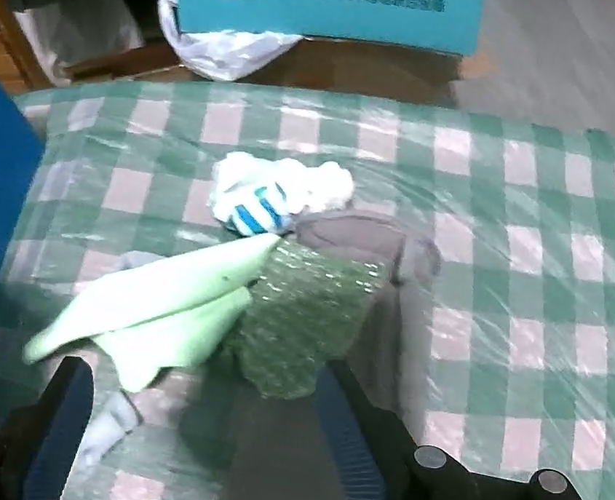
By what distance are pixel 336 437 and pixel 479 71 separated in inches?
23.49

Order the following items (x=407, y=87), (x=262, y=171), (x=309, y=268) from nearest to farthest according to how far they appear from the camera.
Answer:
(x=309, y=268) → (x=262, y=171) → (x=407, y=87)

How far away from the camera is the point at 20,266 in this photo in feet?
0.887

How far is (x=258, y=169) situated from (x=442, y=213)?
0.450 feet

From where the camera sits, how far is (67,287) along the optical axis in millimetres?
267

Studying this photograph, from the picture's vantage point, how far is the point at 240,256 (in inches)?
10.02

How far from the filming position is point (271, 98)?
1.110 feet

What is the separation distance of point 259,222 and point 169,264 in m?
0.062

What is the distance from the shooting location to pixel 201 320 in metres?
0.240

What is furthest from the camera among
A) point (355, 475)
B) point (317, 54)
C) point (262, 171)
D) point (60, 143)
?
point (317, 54)

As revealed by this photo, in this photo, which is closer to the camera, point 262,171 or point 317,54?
point 262,171

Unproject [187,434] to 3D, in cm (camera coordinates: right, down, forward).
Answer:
(-6.8, 11.1, 24.6)

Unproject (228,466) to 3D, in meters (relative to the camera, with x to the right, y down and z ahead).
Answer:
(-0.041, 0.127, 0.239)

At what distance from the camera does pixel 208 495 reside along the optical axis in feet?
0.749

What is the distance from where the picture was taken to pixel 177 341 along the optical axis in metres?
0.229

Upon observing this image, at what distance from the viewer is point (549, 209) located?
319 millimetres

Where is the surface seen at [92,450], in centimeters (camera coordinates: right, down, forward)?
(-12.2, 12.1, 22.5)

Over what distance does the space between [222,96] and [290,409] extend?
0.790 feet

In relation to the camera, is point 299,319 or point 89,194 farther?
point 89,194

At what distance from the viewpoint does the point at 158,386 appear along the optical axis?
257mm

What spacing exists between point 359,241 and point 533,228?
16.2 centimetres

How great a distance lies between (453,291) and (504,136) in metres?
0.135

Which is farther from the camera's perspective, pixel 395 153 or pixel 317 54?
pixel 317 54
